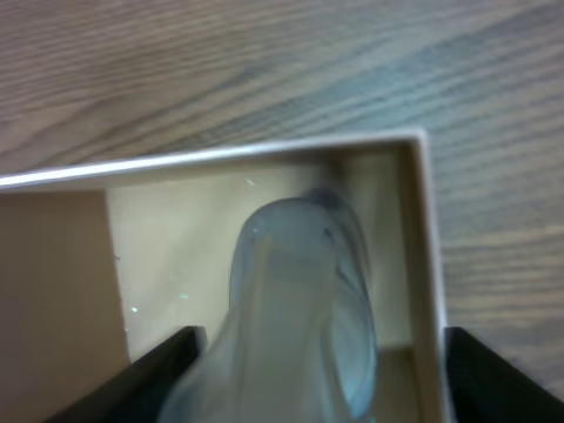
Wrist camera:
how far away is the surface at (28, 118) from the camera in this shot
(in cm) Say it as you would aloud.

twenty-six centimetres

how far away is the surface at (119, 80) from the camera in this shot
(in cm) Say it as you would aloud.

twenty-four centimetres

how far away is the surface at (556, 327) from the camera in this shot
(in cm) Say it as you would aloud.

twenty centimetres

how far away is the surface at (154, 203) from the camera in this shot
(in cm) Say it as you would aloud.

twenty-four centimetres

